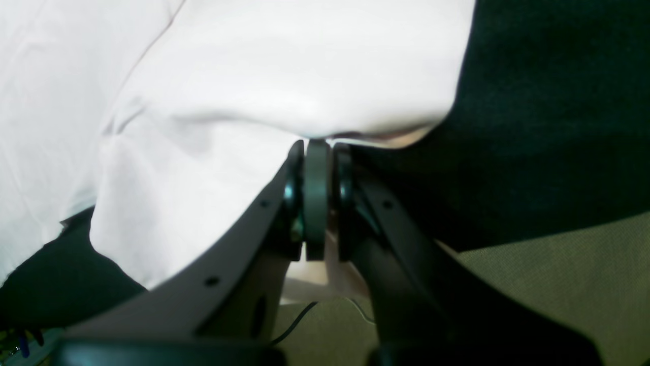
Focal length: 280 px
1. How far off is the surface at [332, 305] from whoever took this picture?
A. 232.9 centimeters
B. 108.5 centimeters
B
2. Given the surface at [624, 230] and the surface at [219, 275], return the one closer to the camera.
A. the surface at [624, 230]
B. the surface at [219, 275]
B
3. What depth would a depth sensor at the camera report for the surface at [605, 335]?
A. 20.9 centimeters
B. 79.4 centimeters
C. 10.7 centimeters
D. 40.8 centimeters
B
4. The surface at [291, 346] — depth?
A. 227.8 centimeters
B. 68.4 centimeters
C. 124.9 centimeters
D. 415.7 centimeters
C
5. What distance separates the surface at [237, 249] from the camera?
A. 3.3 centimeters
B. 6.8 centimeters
B
